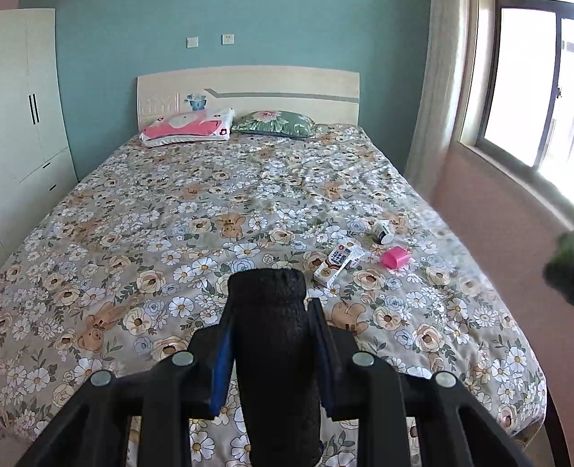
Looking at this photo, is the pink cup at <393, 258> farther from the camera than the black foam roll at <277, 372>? Yes.
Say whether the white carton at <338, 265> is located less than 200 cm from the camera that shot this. Yes.
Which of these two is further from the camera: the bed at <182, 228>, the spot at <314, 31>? The spot at <314, 31>.
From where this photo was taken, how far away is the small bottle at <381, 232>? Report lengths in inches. About 34.2 in.
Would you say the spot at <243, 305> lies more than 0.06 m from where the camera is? Yes.
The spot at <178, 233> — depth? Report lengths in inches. About 34.6 in.
